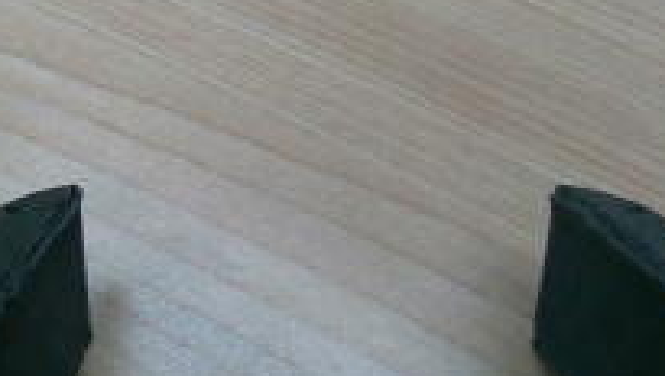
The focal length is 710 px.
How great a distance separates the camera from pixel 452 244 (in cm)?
11.5

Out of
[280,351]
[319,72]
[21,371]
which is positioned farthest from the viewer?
[319,72]

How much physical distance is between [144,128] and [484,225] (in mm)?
59

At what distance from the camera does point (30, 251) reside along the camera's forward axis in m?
0.07

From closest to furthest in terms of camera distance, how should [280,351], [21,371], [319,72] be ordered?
[21,371] < [280,351] < [319,72]

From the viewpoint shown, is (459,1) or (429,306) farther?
(459,1)

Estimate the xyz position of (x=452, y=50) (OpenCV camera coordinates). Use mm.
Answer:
(22, -26, 135)

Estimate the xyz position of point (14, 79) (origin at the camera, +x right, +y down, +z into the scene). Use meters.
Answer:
(-0.058, -0.020, 0.123)

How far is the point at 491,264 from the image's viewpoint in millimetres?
114

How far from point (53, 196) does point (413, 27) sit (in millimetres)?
79

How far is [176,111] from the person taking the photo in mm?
123

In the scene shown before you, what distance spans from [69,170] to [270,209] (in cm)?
3.5

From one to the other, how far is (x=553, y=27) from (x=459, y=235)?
5.0 cm

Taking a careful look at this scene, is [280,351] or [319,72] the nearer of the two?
[280,351]

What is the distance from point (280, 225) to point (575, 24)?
0.07 metres

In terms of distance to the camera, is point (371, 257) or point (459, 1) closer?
point (371, 257)

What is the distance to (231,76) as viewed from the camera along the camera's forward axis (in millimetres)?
127

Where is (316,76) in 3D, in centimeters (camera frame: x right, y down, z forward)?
(-0.3, -2.0, 12.9)

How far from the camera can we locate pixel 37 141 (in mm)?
117

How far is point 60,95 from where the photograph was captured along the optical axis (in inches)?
4.81

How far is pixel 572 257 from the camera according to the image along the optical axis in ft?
0.28

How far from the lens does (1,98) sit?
0.395 feet

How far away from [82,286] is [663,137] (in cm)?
10.0
